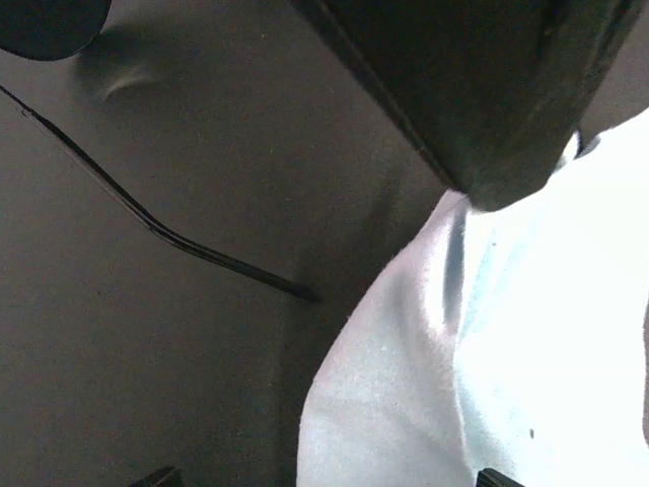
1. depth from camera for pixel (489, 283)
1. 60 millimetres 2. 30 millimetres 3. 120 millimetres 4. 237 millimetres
3
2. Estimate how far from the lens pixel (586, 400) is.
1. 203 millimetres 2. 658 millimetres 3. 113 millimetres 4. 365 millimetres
3
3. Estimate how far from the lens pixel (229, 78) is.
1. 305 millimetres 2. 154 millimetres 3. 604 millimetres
2
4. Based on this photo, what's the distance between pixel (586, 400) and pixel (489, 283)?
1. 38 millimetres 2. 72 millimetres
1
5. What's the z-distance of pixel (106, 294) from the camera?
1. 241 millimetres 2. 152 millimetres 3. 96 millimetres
2
